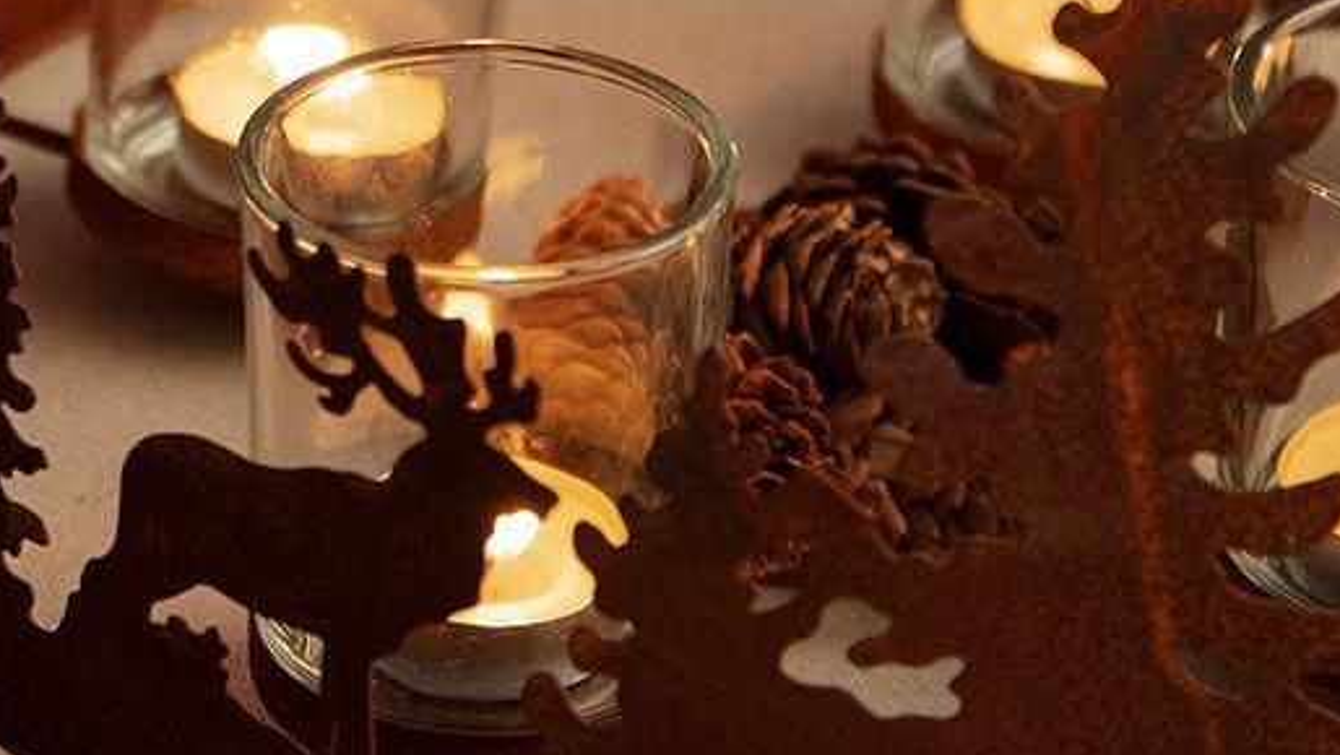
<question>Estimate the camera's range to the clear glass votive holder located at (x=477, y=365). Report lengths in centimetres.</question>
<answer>~92.2 cm</answer>
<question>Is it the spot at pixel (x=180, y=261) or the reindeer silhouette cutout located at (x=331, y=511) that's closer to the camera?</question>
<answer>the reindeer silhouette cutout located at (x=331, y=511)</answer>
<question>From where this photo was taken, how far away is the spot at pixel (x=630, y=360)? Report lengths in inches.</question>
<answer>~35.6 in</answer>
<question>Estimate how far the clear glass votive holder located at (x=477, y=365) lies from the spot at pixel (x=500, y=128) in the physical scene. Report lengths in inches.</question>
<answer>~1.5 in</answer>
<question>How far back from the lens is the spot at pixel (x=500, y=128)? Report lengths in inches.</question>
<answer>~37.2 in</answer>
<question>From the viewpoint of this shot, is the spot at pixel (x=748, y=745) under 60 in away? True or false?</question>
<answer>true</answer>
